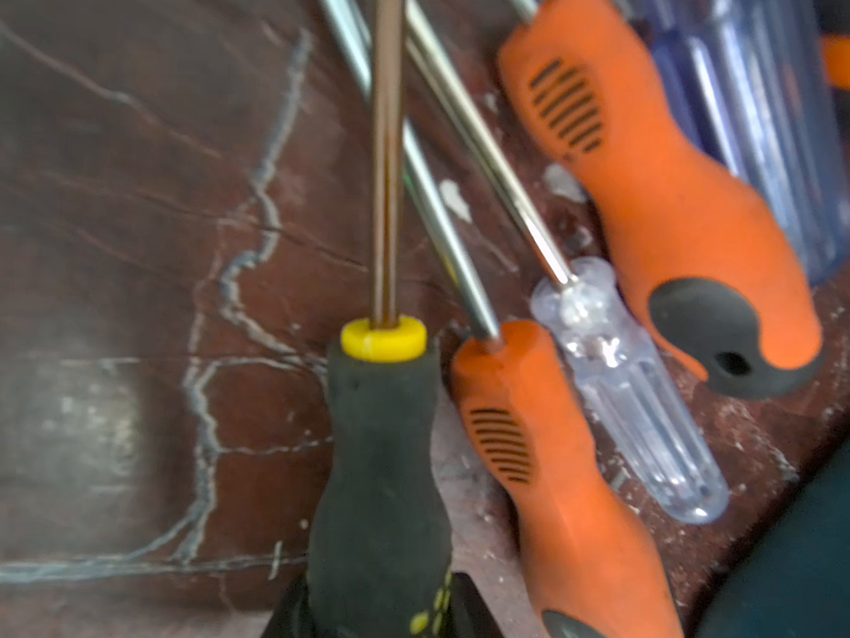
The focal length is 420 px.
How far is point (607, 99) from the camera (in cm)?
6.3
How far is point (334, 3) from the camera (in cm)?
6.1
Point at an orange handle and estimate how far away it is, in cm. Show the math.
Location: (590, 560)
Opposite edges: (520, 546), (623, 504)
Span in pixels = √((623 − 520)² + (546 − 504)²) = 111 px
Physical span ≈ 2.2 cm
Depth = focal length × physical span ÷ span in pixels = 420 × 2.2 ÷ 111 = 8.3 cm
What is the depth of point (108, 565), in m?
0.083
